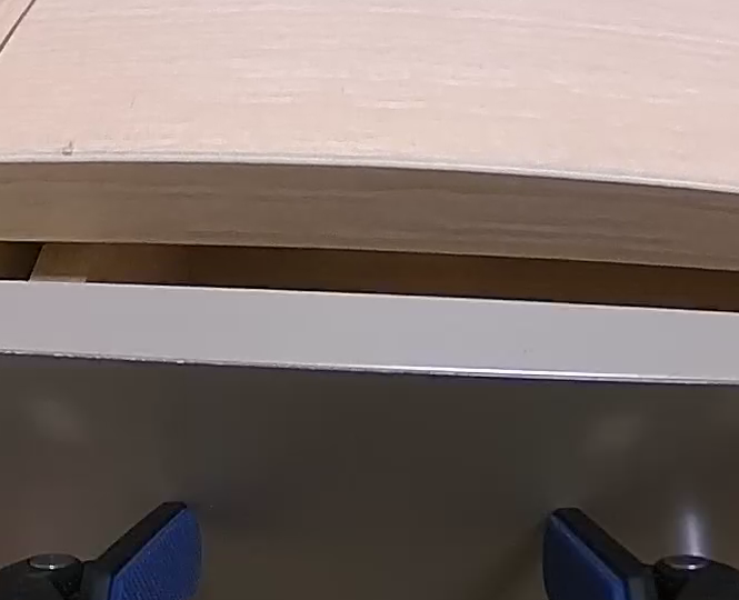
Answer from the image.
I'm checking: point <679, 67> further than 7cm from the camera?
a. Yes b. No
a

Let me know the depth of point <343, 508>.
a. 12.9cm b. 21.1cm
a

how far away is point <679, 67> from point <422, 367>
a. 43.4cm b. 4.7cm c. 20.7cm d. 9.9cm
d

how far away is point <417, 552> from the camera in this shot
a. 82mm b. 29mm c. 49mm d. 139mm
d

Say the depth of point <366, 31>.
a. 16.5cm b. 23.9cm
a

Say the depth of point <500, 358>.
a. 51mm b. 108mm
b

